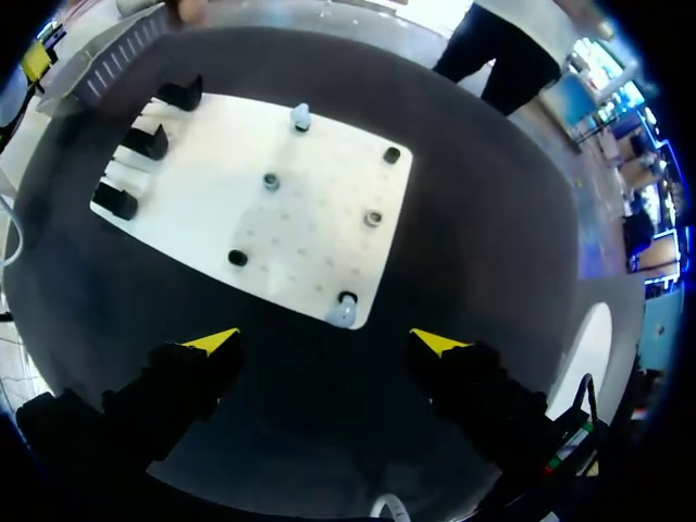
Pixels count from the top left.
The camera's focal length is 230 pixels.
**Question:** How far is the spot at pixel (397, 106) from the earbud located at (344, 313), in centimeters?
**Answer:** 20.8 cm

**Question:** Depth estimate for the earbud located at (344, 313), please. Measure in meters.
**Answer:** 0.130 m

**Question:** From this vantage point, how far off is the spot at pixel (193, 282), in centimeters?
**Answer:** 15.0 cm

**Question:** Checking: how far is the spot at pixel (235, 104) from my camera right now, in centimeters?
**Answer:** 16.9 cm

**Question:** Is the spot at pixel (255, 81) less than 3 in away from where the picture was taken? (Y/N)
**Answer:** N

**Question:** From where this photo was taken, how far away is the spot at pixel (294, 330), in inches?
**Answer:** 6.2 in

